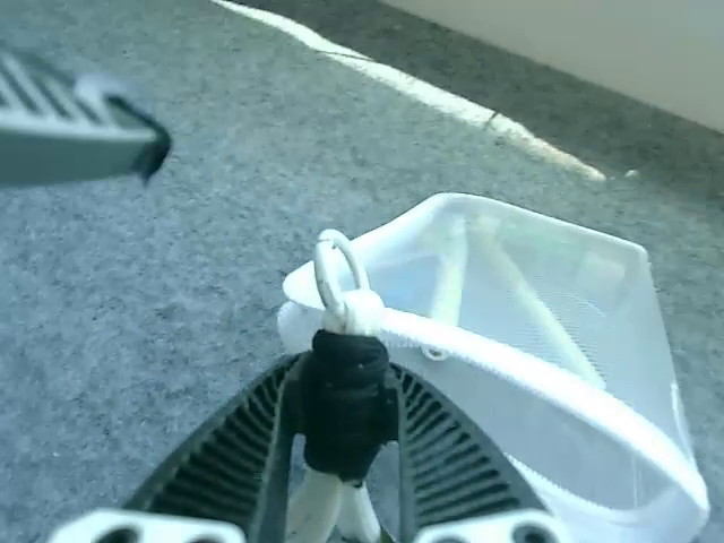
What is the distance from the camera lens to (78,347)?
24.8 cm

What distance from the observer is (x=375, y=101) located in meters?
0.398

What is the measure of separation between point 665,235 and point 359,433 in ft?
0.990

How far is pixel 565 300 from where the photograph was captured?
26.9 centimetres

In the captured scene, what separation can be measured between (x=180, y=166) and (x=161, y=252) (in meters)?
0.073

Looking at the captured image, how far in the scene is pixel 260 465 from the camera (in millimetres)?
89

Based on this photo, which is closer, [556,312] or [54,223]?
[556,312]

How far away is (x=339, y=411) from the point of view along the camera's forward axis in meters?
0.105

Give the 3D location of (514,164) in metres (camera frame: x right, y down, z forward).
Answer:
(0.099, -0.077, 0.364)

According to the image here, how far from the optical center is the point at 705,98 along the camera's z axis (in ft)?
1.333

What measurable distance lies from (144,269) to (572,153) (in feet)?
0.992

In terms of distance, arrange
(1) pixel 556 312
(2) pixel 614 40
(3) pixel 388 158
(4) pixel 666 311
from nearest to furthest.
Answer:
(1) pixel 556 312
(4) pixel 666 311
(3) pixel 388 158
(2) pixel 614 40

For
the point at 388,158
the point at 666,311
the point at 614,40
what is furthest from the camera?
the point at 614,40

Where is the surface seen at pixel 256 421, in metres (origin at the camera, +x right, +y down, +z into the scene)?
(-0.023, 0.029, 0.098)

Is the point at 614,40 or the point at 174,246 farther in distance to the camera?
the point at 614,40

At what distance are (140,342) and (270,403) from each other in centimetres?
17.6

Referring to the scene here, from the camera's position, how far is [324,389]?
0.107m

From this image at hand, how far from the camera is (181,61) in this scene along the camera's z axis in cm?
40.8

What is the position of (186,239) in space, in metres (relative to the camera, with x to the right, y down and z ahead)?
(-0.109, -0.019, 0.295)

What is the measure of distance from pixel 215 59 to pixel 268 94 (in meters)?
0.064

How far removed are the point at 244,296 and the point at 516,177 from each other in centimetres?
20.4

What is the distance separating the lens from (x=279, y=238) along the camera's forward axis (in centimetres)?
30.2

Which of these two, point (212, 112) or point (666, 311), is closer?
point (666, 311)
